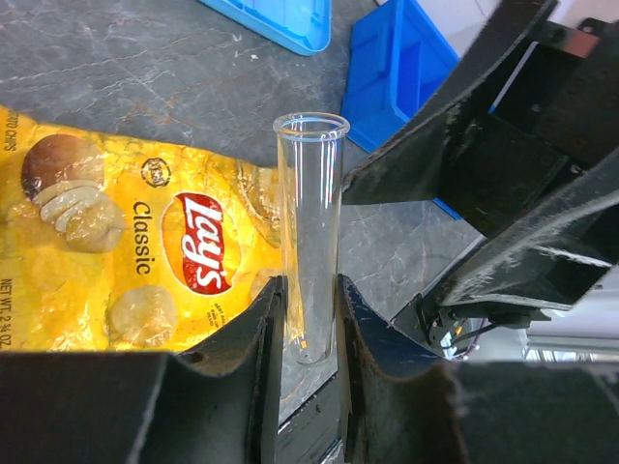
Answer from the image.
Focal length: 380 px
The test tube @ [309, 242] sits 119 millimetres from the camera.
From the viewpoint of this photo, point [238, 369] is 61 millimetres away.
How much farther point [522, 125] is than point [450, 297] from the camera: 51 millimetres.
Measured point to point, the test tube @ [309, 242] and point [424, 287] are 496 millimetres apart.
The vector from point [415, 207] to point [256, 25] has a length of 346 millimetres.
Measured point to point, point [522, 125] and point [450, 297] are 102 millimetres apart.
